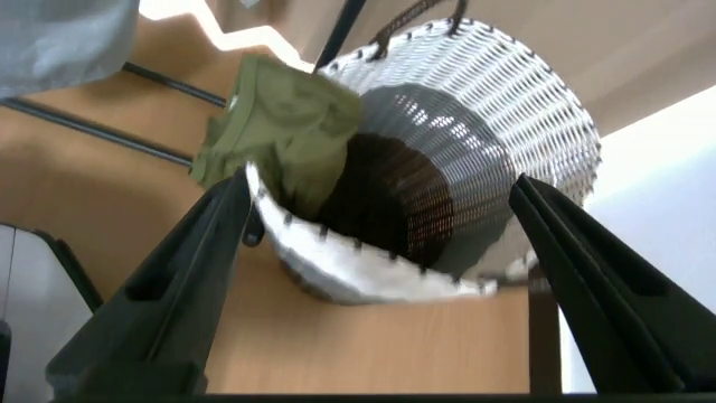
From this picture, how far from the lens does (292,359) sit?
2.245 feet

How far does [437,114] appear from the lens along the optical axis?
680mm

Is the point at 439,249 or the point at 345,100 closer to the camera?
the point at 345,100

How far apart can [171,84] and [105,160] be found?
7.47 inches

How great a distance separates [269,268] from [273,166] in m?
0.388

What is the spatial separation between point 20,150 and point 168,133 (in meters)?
0.221

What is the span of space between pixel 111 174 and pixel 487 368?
88.3cm

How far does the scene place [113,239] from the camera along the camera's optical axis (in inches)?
24.00

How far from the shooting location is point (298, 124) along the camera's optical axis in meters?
0.353

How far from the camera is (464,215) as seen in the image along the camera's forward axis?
72.8 cm

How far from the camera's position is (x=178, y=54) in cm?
72.2

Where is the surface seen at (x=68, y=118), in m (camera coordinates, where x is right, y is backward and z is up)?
(-0.500, -0.618, 0.148)

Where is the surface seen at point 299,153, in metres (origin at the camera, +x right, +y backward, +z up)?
(-0.059, -0.365, 0.050)

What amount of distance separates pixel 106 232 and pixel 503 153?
0.708 m

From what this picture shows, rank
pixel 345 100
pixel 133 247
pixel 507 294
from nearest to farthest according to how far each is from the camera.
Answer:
1. pixel 345 100
2. pixel 133 247
3. pixel 507 294

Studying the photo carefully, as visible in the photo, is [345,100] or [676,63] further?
[676,63]

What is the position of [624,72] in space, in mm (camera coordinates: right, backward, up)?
(577, -780, 285)

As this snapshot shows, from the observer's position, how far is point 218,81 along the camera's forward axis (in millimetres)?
742

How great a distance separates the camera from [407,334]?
78.7cm

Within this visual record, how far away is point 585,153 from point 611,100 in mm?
409

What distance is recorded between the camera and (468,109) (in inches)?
25.68

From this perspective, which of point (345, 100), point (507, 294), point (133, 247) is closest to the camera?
point (345, 100)
